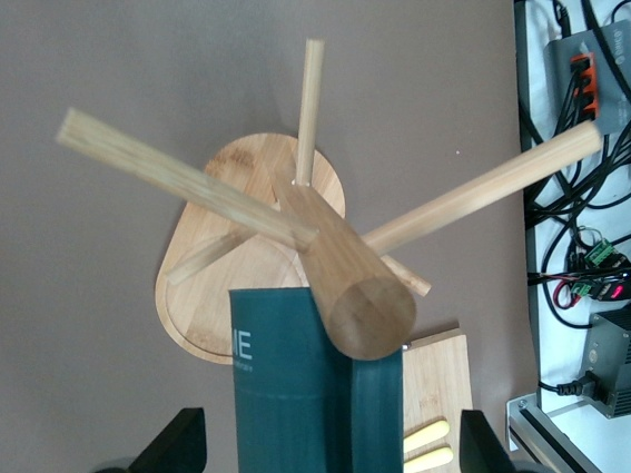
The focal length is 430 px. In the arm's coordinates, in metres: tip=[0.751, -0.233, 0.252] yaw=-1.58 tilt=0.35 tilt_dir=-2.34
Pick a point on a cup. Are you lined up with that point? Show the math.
Cup: at (317, 411)
Where the gripper would land: (332, 435)
Error right in the picture ≈ -0.005 m
Error up in the picture ≈ 0.015 m
Picture right, in the arm's axes = (cos(yaw), sin(yaw)) = (cos(-1.58), sin(-1.58)) = (-0.009, -1.000)
Picture up, in the arm's axes = (-sin(yaw), cos(yaw)) = (1.000, -0.009)
Move = error right × picture right + error up × picture up = -0.005 × (-0.009, -1.000) + 0.015 × (1.000, -0.009) = (0.015, 0.005) m
Target = tip + move = (0.751, -0.233) + (0.015, 0.005) = (0.766, -0.228) m
Length of the move = √(0.015² + 0.005²) = 0.016 m
Lined up (within 0.02 m)? 0.016 < 0.02, so yes
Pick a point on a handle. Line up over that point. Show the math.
Handle: at (439, 456)
Where the gripper would land: (332, 435)
Error right in the picture ≈ 0.163 m
Error up in the picture ≈ -0.254 m
Picture right, in the arm's axes = (cos(yaw), sin(yaw)) = (cos(-1.58), sin(-1.58)) = (-0.009, -1.000)
Picture up, in the arm's axes = (-sin(yaw), cos(yaw)) = (1.000, -0.009)
Move = error right × picture right + error up × picture up = 0.163 × (-0.009, -1.000) + (-0.254) × (1.000, -0.009) = (-0.255, -0.161) m
Target = tip + move = (0.751, -0.233) + (-0.255, -0.161) = (0.496, -0.394) m
Length of the move = √((-0.255)² + (-0.161)²) = 0.302 m
Lined up to begin with (within 0.02 m)? 0.302 ≥ 0.02, so no
